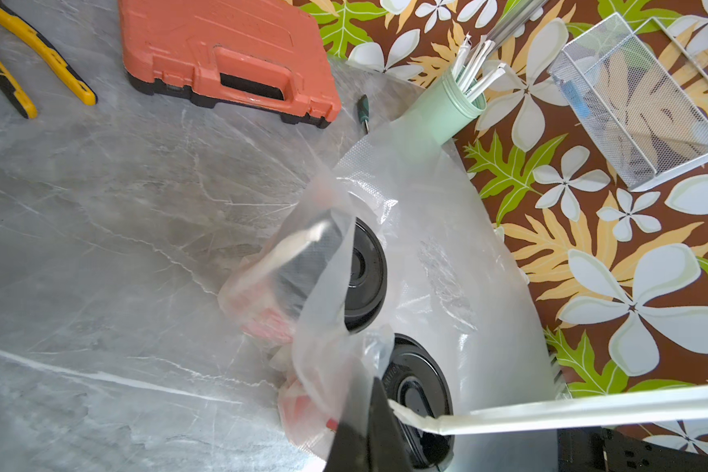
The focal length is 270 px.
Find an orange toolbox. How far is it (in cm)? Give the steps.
Pixel: (236, 51)
Endpoints: (121, 36), (329, 67)
Span in pixels = √((329 − 121)² + (67 − 36)²) = 210 px
Physical span ≈ 26.4 cm
Distance = focal length × physical span / span in pixels = 270 × 26.4 / 210 = 33.9 cm
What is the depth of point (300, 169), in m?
0.421
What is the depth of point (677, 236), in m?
0.504
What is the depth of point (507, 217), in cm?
73.7
